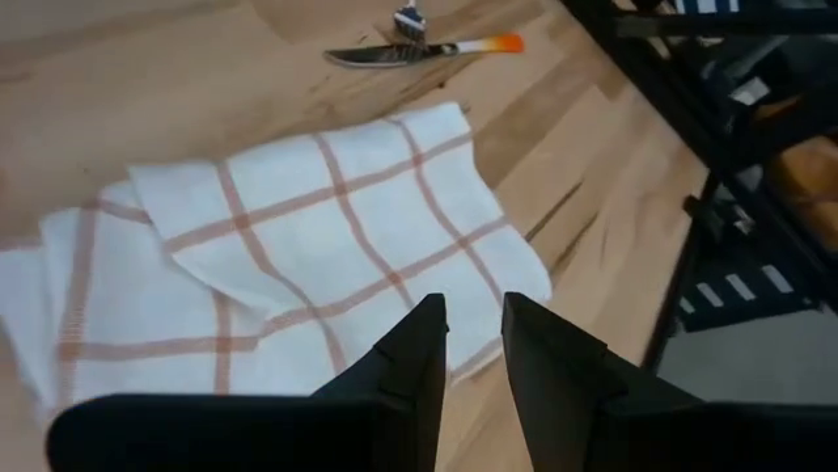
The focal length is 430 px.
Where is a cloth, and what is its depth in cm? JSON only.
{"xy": [219, 282], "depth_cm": 19.7}
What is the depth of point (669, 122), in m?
0.53
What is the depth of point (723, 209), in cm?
52.7
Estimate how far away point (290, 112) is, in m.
0.29
